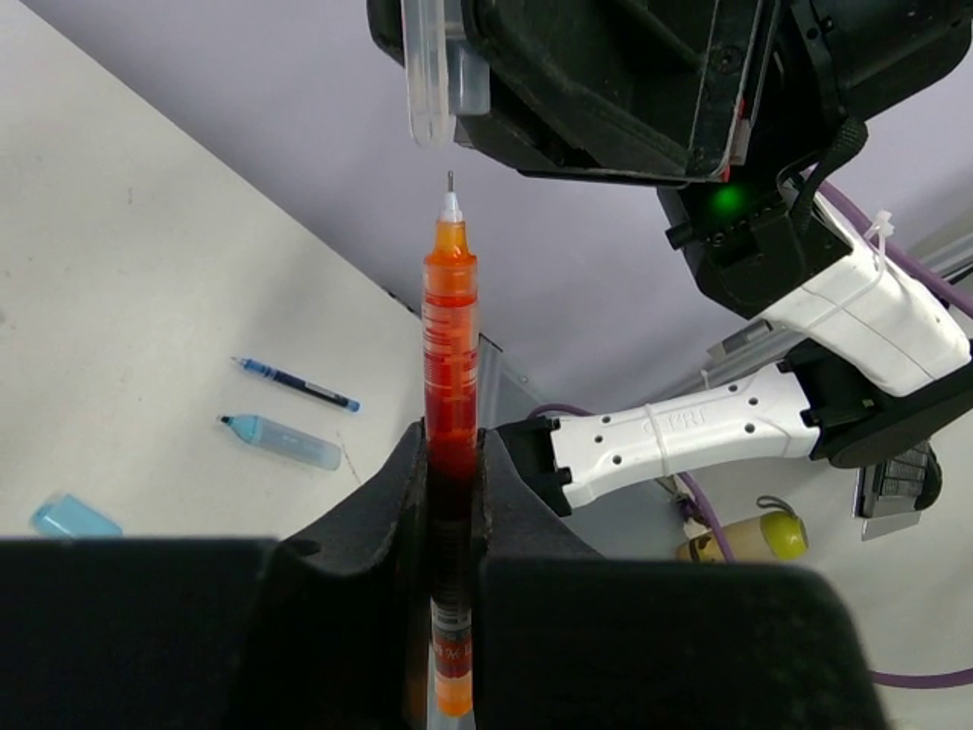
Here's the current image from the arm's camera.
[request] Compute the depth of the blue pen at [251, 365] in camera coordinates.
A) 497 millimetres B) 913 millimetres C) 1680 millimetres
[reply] A)
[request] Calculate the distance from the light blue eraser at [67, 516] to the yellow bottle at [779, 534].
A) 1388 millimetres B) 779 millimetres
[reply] B)
